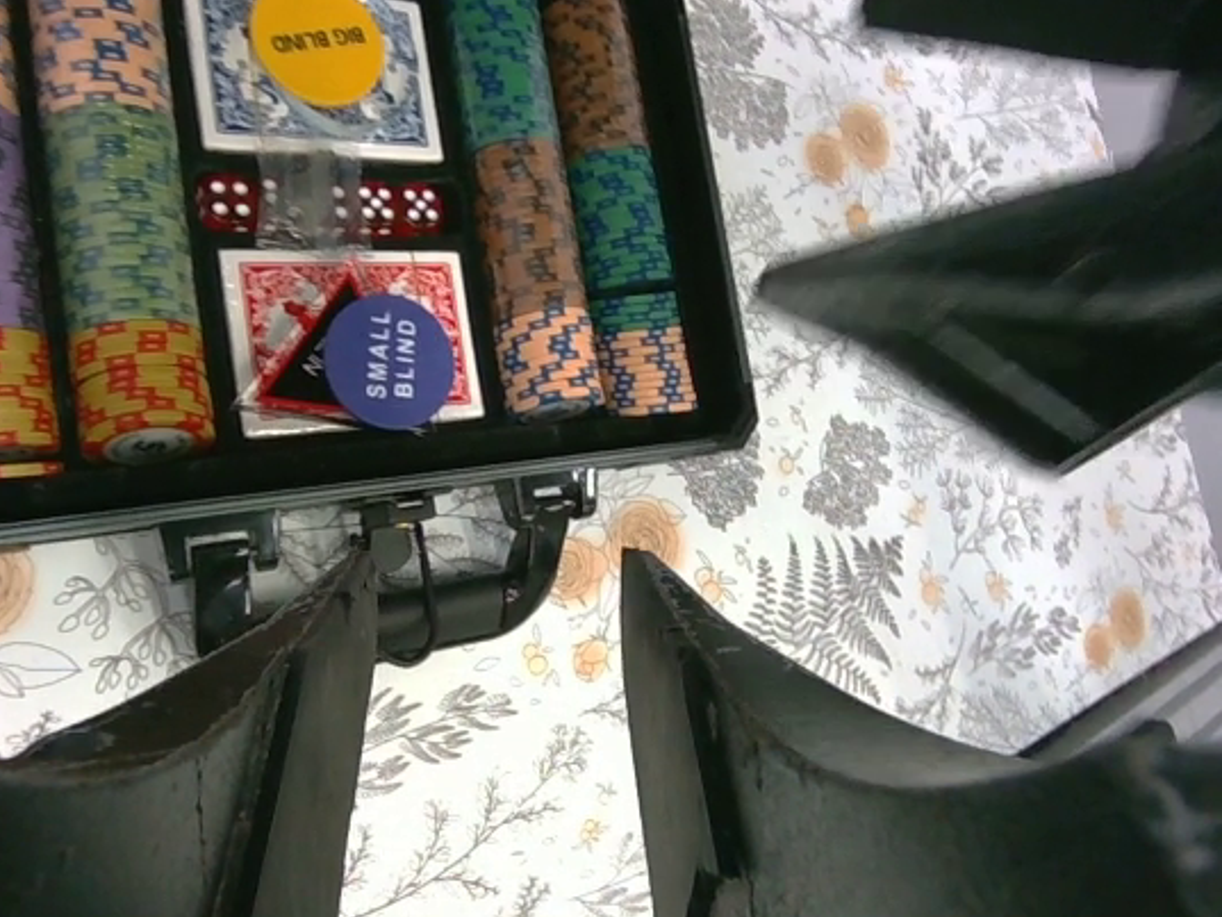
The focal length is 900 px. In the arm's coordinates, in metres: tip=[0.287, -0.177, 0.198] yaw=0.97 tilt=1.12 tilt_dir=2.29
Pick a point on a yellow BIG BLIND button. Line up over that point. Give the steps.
Yellow BIG BLIND button: pixel (315, 37)
Where the gripper would land: (252, 608)
Error right in the image ~ 0.001 m
Error up in the image ~ 0.196 m
Image right, in the arm's axes = (cos(yaw), sin(yaw)) = (cos(0.97), sin(0.97)) = (0.565, 0.825)
Image up, in the arm's axes = (-sin(yaw), cos(yaw)) = (-0.825, 0.565)
Move = error right * image right + error up * image up = 0.001 * (0.565, 0.825) + 0.196 * (-0.825, 0.565) = (-0.161, 0.112) m
Goal = tip + move = (0.287, -0.177) + (-0.161, 0.112) = (0.126, -0.065) m
Distance to move = sqrt((-0.161)**2 + 0.112**2) = 0.196 m
Lined up before the move (within 0.02 m)? 0.196 >= 0.02, so no
